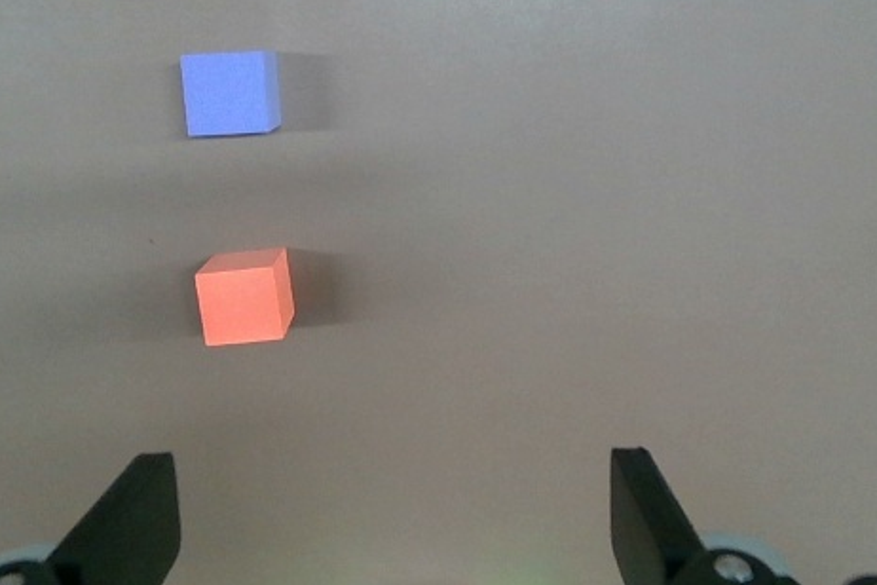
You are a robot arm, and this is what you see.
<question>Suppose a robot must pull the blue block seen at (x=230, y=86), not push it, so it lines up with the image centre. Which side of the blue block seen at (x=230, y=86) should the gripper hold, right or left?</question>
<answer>right</answer>
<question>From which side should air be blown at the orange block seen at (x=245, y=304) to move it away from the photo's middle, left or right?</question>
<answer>right</answer>
